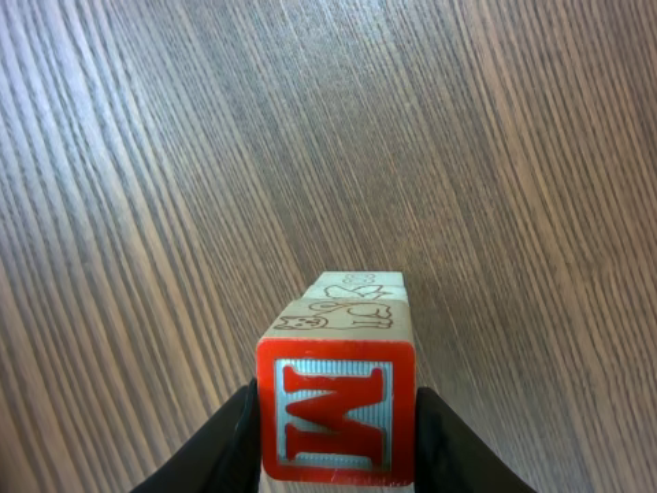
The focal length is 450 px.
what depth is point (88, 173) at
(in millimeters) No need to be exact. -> About 183 millimeters.
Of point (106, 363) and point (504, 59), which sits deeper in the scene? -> Looks like point (106, 363).
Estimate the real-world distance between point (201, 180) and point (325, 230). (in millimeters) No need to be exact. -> It's about 53 millimeters.
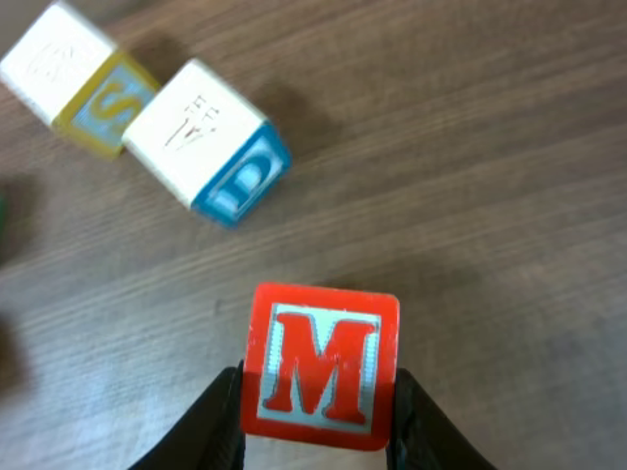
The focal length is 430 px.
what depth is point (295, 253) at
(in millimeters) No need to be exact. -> About 130 millimeters.
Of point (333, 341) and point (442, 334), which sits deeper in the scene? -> Looks like point (442, 334).
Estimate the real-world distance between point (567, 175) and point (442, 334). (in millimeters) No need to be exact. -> It's about 58 millimeters.
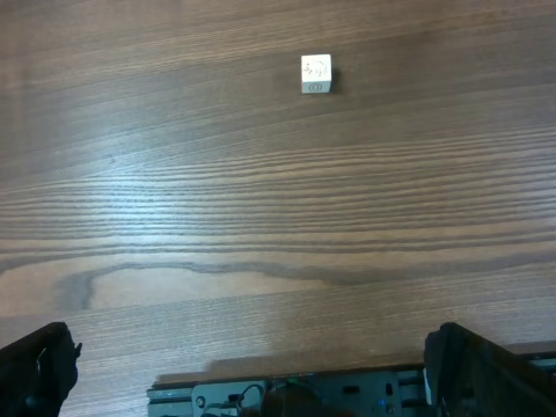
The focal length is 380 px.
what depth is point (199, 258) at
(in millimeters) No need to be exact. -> About 408 millimeters.
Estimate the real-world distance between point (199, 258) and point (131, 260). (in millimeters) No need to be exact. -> It's about 78 millimeters.
